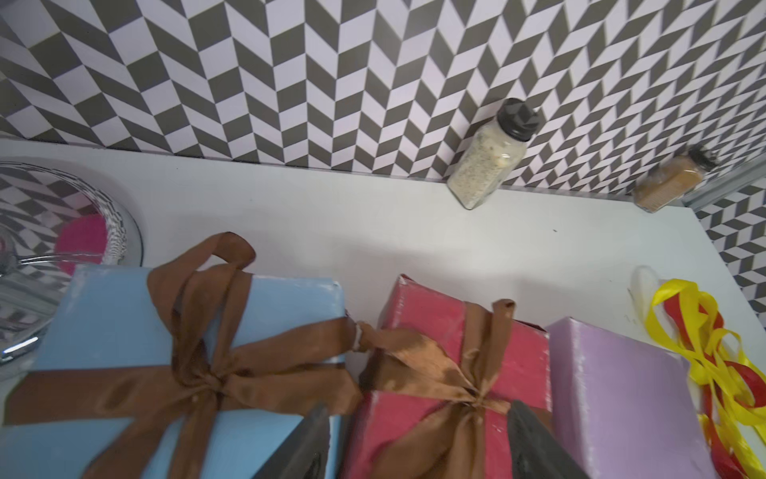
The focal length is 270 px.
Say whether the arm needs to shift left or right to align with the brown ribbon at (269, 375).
left

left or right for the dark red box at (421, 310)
right

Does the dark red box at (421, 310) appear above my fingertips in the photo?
yes

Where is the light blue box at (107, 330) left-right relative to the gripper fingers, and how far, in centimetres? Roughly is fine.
left: 14 centimetres

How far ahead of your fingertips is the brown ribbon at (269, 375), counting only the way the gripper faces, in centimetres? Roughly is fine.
~3 centimetres

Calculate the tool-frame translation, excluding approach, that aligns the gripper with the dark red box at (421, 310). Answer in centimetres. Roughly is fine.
right: 2 centimetres / down: 3 centimetres

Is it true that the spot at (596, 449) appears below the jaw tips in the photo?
yes

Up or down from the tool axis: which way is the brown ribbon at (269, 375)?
down

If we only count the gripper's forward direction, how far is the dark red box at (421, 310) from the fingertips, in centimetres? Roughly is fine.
~9 centimetres

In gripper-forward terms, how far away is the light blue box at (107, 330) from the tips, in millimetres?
~37 millimetres

